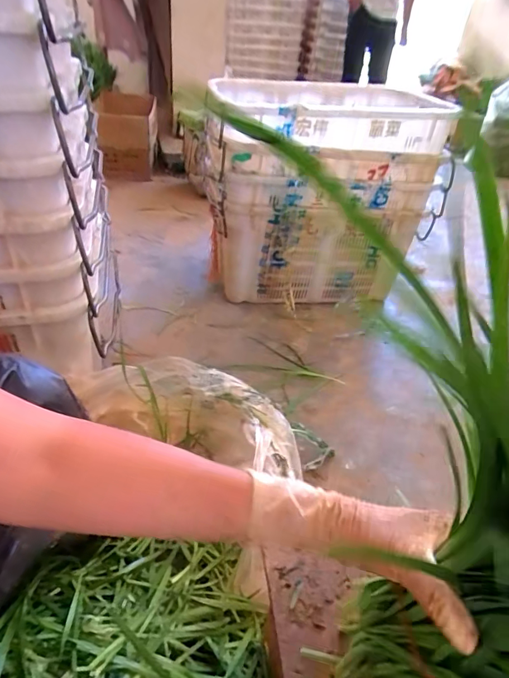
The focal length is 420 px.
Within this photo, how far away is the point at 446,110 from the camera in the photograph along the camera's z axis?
1271 mm

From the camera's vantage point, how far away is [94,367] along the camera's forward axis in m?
0.861

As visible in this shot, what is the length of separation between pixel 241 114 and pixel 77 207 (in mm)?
719

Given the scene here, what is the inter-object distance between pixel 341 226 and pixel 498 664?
50.46 inches

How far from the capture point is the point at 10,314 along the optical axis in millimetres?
699

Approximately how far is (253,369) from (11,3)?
0.891 meters

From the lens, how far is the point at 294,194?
1254 mm

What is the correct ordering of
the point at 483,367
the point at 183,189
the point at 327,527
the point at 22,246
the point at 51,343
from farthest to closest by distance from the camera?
the point at 183,189, the point at 51,343, the point at 22,246, the point at 327,527, the point at 483,367

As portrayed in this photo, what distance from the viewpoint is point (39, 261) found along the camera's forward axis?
2.193 ft

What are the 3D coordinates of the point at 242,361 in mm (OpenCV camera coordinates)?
(-36, 68, 1270)

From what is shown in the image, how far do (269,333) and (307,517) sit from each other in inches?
40.67

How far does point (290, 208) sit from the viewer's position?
1.269 meters

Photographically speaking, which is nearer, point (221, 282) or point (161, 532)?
point (161, 532)

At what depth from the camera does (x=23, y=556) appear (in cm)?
47.0

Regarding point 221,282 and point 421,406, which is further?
point 221,282

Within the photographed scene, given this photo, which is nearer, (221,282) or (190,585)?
(190,585)

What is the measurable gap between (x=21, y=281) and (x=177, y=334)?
681mm

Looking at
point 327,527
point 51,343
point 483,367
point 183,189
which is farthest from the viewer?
point 183,189

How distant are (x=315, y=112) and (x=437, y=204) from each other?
54.9 centimetres

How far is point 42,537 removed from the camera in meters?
0.482

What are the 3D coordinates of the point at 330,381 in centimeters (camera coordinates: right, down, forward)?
(20.9, 11.7, 115.9)

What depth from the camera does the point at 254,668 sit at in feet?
1.871

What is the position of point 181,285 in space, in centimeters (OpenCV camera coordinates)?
(-27.3, -20.2, 158.2)
